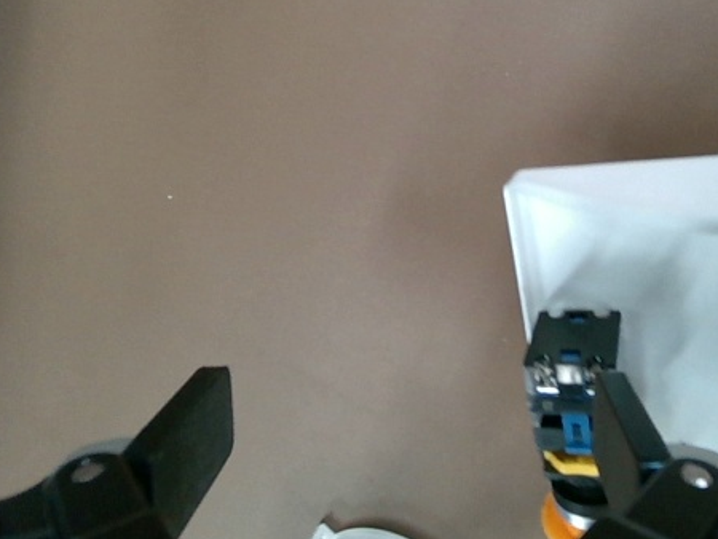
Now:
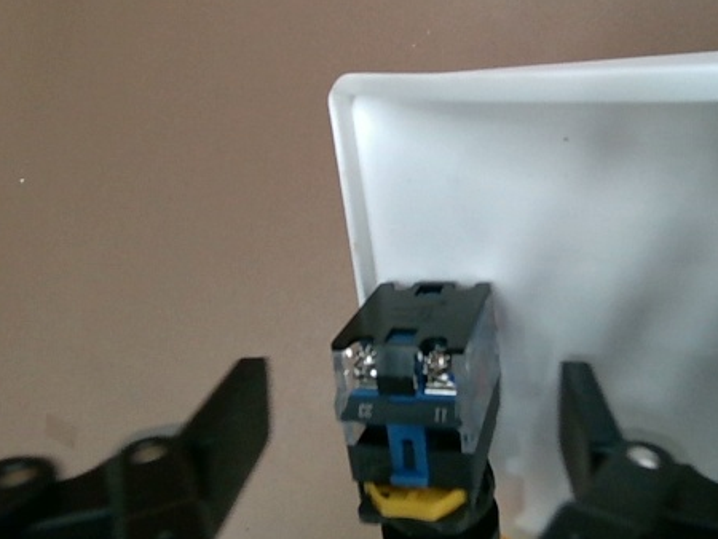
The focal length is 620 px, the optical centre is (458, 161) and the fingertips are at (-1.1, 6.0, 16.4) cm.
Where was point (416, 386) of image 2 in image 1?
[583, 389]
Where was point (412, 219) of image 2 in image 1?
[567, 263]
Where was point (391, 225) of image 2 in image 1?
[552, 268]
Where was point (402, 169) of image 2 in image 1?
[557, 235]
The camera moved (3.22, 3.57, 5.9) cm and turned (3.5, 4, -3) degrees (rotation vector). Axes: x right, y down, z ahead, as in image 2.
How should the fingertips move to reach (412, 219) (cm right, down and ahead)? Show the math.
Match in image 1: (567, 263)
Lens distortion: small
Without the rotation = (567, 263) rotated by (-3.5, -4, 3) degrees = (517, 306)
Shift in x = 517 - 412 = 105 px
Pixels from centre = 517 - 458 = 59 px
Depth = (focal length * move right - pixels from centre * move ahead) / shift = (620 * 3.22 - 59 * 5.9) / 105 = (1996.4 - 348.1) / 105 = 1648.3 / 105 = 15.7 cm
Right of the camera = (x - centre x) * depth / focal length = (412 - 458) * 15.7 / 620 = -1.2 cm
Down from the camera = (y - centre y) * depth / focal length = (219 - 161) * 15.7 / 620 = 1.5 cm
Offset = (right, down, depth) - fingertips = (-1.2, 1.5, 15.7) - (-1.1, 6.0, 16.4) = (-0.1, -4.5, -0.7) cm
Between the fingers? no
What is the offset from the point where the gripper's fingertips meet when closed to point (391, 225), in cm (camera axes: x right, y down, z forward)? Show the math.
Match in image 1: (552, 268)
Lens distortion: small
Without the rotation = (552, 268) rotated by (-3.5, -4, 3) degrees = (502, 310)
Shift in x = 502 - 391 = 111 px
Pixels from centre = 502 - 458 = 44 px
Depth = (focal length * move right - pixels from centre * move ahead) / shift = (620 * 3.22 - 44 * 5.9) / 111 = (1996.4 - 259.6) / 111 = 1736.8 / 111 = 15.6 cm
Right of the camera = (x - centre x) * depth / focal length = (391 - 458) * 15.6 / 620 = -1.7 cm
Down from the camera = (y - centre y) * depth / focal length = (225 - 161) * 15.6 / 620 = 1.6 cm
Offset = (right, down, depth) - fingertips = (-1.7, 1.6, 15.6) - (-1.1, 6.0, 16.4) = (-0.6, -4.4, -0.8) cm
Between the fingers? no
